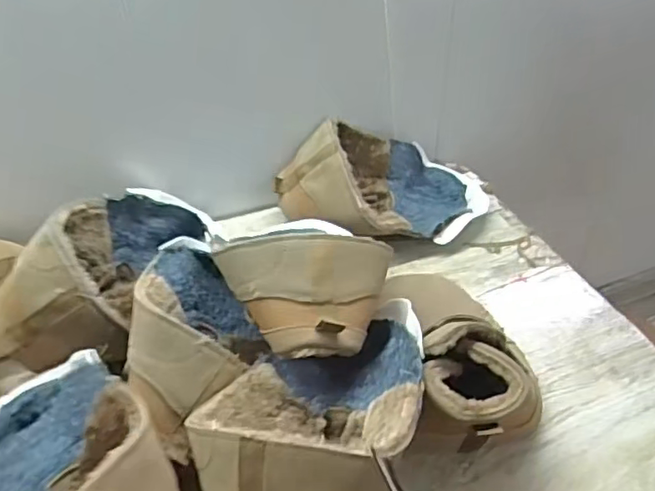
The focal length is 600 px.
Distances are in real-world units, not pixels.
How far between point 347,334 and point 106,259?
0.303 metres

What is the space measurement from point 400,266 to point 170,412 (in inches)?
14.09

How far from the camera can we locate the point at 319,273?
0.534 m

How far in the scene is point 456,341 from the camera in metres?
0.512

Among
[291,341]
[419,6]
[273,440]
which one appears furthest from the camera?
[419,6]

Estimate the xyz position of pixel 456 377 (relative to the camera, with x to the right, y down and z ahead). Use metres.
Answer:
(0.112, 0.114, 0.518)

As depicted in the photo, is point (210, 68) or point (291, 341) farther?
point (210, 68)

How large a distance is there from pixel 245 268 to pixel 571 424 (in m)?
0.345

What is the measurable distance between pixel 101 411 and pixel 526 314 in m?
0.464

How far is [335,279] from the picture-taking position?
0.539 metres

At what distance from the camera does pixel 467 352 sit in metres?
0.523

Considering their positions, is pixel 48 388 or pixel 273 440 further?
pixel 48 388

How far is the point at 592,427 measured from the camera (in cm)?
57.2

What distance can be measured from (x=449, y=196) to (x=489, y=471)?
0.419 m

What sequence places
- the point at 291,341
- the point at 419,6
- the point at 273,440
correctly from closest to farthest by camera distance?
the point at 273,440
the point at 291,341
the point at 419,6

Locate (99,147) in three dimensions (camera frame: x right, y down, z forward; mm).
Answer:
(-278, -120, 754)

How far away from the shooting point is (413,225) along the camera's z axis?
0.756 m

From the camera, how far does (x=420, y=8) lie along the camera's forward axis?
0.767 meters

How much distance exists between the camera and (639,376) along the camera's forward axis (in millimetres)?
622

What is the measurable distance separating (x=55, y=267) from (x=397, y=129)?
0.488 m

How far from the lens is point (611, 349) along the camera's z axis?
0.651 meters

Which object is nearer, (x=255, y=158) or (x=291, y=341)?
(x=291, y=341)

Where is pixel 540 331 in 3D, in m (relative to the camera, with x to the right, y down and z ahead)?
(0.242, 0.099, 0.678)
